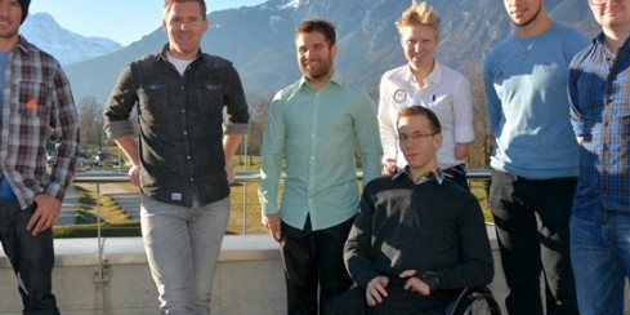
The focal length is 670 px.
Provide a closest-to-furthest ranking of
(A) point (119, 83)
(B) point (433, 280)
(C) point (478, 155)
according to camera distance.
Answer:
1. (B) point (433, 280)
2. (A) point (119, 83)
3. (C) point (478, 155)

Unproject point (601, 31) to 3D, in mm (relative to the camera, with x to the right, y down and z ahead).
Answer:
(1222, -538, 2921)

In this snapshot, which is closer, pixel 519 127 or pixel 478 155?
pixel 519 127

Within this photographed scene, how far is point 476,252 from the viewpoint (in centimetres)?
283

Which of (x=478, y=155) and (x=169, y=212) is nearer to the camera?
(x=169, y=212)

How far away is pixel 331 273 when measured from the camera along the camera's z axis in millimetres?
3344

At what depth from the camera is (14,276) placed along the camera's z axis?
139 inches

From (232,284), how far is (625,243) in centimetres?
205

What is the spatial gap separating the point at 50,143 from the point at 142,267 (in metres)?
0.91

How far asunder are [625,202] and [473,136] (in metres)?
0.85

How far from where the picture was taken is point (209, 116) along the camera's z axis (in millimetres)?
3213

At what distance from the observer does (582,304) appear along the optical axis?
119 inches

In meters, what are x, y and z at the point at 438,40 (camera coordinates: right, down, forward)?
(0.64, -0.60, 3.48)

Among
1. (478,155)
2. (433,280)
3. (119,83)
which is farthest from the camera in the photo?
(478,155)

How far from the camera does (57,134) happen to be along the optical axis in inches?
124

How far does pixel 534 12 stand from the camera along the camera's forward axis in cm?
330

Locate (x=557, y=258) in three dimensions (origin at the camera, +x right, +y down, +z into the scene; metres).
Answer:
(1.17, 0.49, 3.29)

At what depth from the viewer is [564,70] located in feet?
10.6

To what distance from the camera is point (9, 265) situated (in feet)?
11.5

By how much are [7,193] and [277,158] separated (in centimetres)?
130

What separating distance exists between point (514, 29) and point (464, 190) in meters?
1.01

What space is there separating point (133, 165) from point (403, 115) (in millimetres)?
1359

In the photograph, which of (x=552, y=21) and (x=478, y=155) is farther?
(x=478, y=155)
